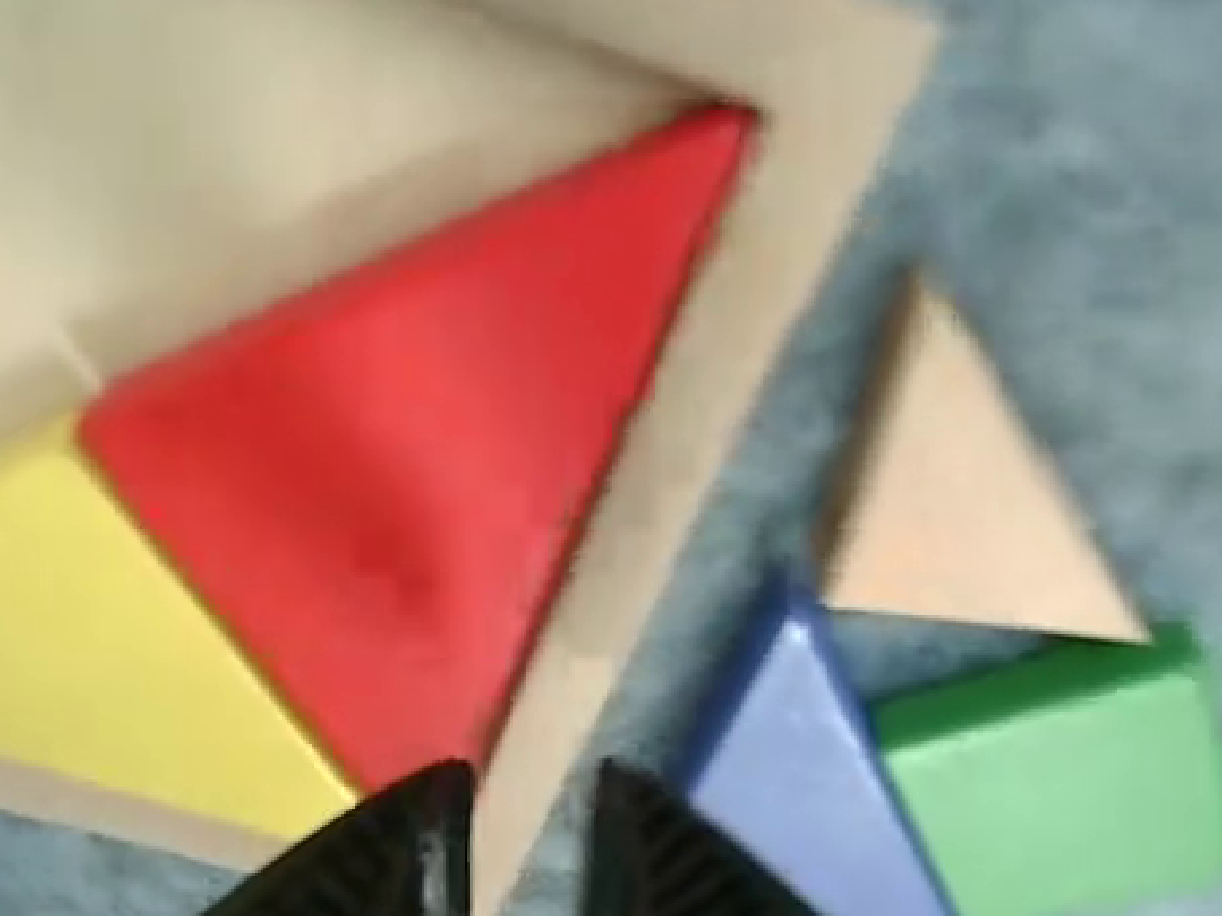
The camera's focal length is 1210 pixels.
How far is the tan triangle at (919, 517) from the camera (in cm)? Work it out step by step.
True size ≈ 2.5 cm
Edge pixels: (816, 578), (1041, 447)
Size in the image = √((1041 - 816)² + (578 - 447)²) = 260 px
Depth = focal length · true size / size in the image = 1210 · 2.5 / 260 = 11.6 cm
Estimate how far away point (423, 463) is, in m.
0.117
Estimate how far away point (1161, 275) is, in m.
0.110
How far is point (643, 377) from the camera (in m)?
0.110
